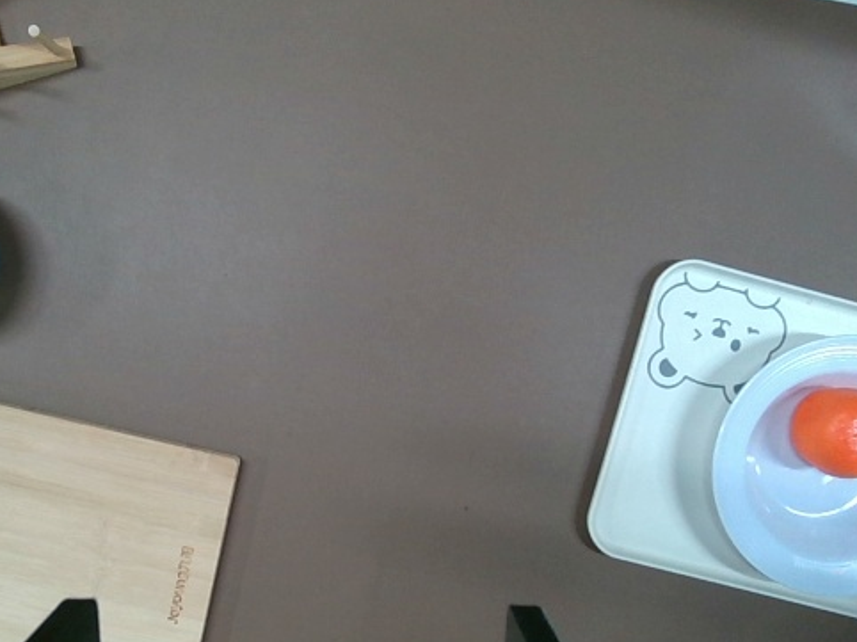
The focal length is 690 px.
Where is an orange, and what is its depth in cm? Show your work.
Location: (845, 427)
Endpoints: (847, 388), (847, 477)
Apparent size = 477 - 388 = 89 px
Actual size ~ 7.2 cm
Depth = focal length * actual size / apparent size = 690 * 7.2 / 89 = 55.8 cm
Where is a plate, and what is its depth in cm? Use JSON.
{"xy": [822, 534], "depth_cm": 60.5}
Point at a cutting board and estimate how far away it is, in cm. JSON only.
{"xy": [43, 509], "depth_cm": 59.1}
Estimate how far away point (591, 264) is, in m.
0.59
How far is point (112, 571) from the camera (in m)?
0.59
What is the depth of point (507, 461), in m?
0.60
